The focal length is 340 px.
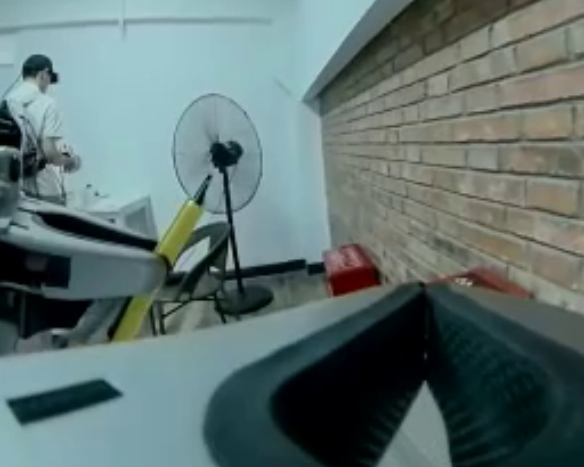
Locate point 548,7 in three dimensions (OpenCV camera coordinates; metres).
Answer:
(0.349, -0.308, 0.319)

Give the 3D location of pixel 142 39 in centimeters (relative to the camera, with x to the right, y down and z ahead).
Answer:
(-129.2, -139.8, 256.9)

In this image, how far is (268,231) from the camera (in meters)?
2.966

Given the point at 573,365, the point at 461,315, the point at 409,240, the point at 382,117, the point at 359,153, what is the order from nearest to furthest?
the point at 573,365, the point at 461,315, the point at 409,240, the point at 382,117, the point at 359,153

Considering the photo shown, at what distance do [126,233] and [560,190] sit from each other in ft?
1.704

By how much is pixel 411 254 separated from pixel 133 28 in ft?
9.077

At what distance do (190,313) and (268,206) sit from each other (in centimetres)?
96.7

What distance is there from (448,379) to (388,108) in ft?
3.650

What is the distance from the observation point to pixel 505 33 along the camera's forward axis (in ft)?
1.413

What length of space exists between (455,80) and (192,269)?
58.90 inches

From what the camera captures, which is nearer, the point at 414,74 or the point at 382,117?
the point at 414,74

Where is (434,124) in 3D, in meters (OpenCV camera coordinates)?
(0.338, -0.257, 0.765)

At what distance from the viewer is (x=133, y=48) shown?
258.8 cm

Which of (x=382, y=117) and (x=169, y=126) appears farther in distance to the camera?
(x=169, y=126)

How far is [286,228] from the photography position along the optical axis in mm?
2969

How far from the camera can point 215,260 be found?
6.256ft

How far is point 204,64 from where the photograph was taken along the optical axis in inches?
103.44

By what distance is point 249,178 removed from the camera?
2559mm

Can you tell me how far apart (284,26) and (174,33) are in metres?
0.885

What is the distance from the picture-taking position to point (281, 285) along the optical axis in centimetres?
285.1

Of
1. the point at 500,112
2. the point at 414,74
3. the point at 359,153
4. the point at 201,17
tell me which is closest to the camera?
the point at 500,112

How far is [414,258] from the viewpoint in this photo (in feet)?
3.491

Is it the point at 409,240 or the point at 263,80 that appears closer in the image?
the point at 409,240
